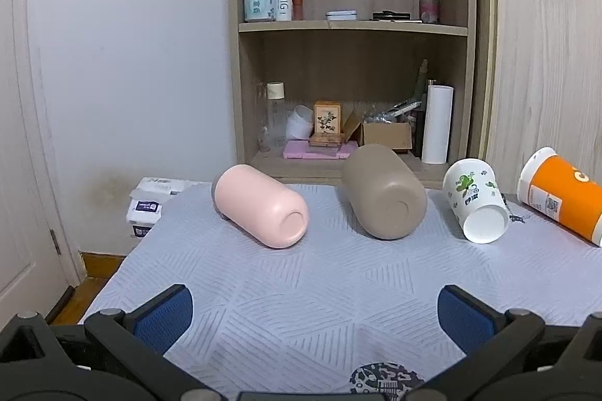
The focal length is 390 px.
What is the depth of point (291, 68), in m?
0.991
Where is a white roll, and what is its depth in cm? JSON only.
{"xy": [439, 100], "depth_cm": 78.8}
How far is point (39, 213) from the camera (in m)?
1.157
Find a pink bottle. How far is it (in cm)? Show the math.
Position in the image: (253, 200)
Edge pixels: (244, 229), (278, 182)
Apparent size = √((278 − 244)² + (229 − 182)²) = 58 px
Actual size ≈ 5.9 cm
Distance = focal length × actual size ÷ apparent size = 390 × 5.9 ÷ 58 = 39.7 cm
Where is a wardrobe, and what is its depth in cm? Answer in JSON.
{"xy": [584, 70], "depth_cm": 60.6}
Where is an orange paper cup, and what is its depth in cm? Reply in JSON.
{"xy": [559, 190], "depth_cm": 39.6}
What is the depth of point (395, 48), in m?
0.952
